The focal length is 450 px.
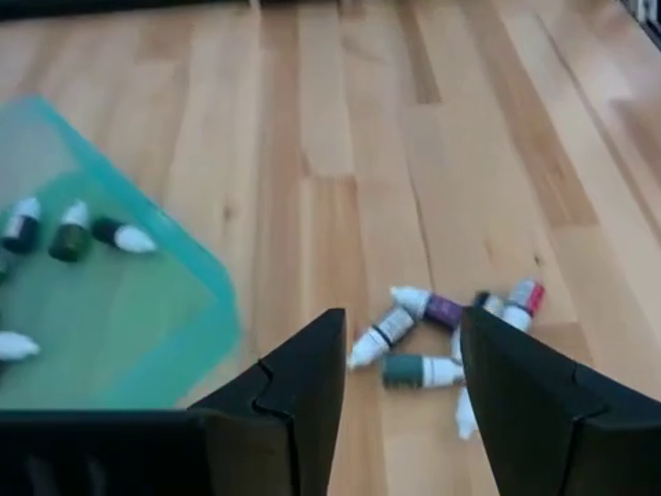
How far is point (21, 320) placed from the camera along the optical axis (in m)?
0.316

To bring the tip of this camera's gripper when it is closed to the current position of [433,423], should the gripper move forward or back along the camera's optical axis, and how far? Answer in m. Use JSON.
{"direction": "forward", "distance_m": 0.142}

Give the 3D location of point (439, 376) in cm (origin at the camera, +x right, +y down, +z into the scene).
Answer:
(6.3, 7.4, 25.0)

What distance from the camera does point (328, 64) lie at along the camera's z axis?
0.452m

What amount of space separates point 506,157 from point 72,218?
1.113ft

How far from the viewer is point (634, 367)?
0.832 ft

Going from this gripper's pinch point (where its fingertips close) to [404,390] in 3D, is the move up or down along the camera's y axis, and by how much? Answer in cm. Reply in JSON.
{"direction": "down", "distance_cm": 6.5}

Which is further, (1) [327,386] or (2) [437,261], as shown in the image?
(2) [437,261]

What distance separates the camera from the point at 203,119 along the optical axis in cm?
42.2

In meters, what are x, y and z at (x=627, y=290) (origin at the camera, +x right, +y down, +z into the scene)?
(0.199, 0.028, 0.282)

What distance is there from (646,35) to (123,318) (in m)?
0.557

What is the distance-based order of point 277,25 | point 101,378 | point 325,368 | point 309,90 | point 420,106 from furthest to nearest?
point 277,25, point 309,90, point 420,106, point 101,378, point 325,368

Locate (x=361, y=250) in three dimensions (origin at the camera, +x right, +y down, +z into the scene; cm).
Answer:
(2.3, 0.2, 32.2)

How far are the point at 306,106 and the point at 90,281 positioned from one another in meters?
0.232

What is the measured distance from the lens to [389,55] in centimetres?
45.1

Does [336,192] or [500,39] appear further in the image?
[500,39]

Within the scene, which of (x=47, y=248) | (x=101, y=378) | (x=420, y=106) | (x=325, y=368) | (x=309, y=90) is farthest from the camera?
(x=309, y=90)

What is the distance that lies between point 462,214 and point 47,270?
307 mm

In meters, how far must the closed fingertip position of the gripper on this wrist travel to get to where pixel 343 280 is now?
0.202

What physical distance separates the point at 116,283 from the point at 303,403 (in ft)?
0.981

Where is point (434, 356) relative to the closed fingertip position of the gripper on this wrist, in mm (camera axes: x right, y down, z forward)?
(45, 47, 163)

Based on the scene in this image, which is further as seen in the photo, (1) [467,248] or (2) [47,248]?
(2) [47,248]

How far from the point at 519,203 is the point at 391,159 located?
0.358ft

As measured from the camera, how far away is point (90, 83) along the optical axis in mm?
469

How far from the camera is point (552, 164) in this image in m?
0.350

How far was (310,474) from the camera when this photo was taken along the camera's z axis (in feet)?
0.226

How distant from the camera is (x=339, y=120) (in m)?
0.404
